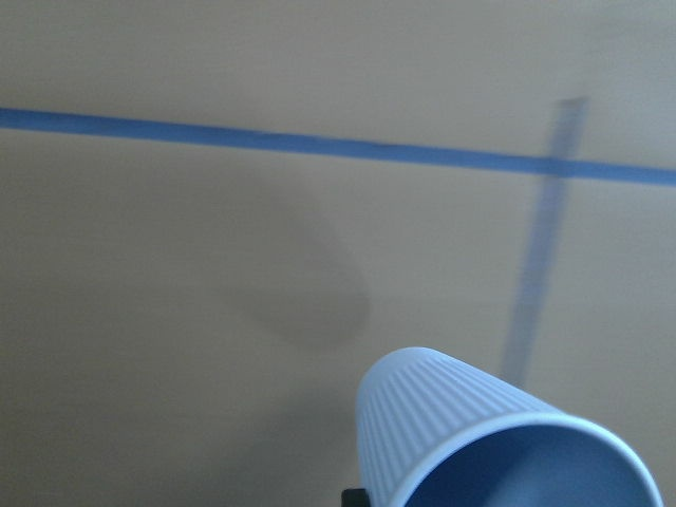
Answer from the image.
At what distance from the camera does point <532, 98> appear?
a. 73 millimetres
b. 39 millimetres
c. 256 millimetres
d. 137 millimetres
c. 256 millimetres

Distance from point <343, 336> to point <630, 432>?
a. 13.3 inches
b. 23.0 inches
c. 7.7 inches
c. 7.7 inches

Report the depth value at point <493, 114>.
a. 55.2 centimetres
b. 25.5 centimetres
b. 25.5 centimetres

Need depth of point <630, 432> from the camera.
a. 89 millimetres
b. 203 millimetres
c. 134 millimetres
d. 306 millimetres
d. 306 millimetres

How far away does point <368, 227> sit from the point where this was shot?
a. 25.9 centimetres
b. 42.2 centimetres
a. 25.9 centimetres

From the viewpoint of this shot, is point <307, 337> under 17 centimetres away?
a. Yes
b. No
b. No

